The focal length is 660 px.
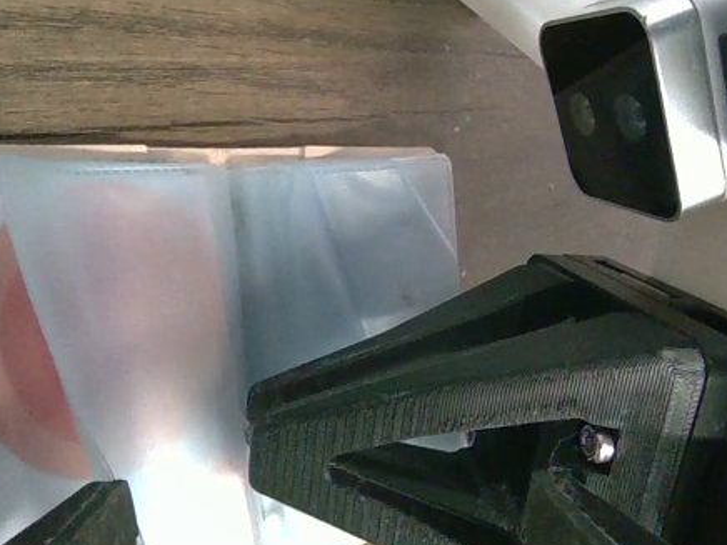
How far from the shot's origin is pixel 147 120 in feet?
0.447

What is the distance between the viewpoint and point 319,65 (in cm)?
17.7

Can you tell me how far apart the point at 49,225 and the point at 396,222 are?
0.095 metres

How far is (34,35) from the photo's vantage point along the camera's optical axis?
0.119 m

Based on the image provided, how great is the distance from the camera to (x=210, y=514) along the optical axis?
13.4cm

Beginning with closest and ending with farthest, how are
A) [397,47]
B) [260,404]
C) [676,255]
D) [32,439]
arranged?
[32,439] → [260,404] → [676,255] → [397,47]

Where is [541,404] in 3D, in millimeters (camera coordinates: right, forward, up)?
(31, 116, -23)

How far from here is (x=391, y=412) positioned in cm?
11.9

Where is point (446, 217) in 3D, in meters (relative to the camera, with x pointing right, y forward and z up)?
(0.024, 0.195, 0.016)

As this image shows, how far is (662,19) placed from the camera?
11.5cm

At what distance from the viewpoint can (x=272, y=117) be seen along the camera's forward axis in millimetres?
163

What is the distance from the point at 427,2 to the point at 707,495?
166mm

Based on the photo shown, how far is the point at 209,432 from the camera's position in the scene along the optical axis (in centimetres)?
13.3

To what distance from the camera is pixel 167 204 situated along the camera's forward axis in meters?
0.127

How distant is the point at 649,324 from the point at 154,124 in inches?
4.22

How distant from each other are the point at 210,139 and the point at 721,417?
0.383 feet

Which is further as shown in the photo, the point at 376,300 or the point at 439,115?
the point at 439,115

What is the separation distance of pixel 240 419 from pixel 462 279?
0.109 meters

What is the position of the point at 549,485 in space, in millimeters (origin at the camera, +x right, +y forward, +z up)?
(24, 87, -28)

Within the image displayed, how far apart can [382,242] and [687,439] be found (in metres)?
0.089

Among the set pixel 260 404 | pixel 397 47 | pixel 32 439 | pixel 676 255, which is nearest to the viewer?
pixel 32 439

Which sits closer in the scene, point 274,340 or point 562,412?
point 562,412

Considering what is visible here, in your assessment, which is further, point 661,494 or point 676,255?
point 676,255
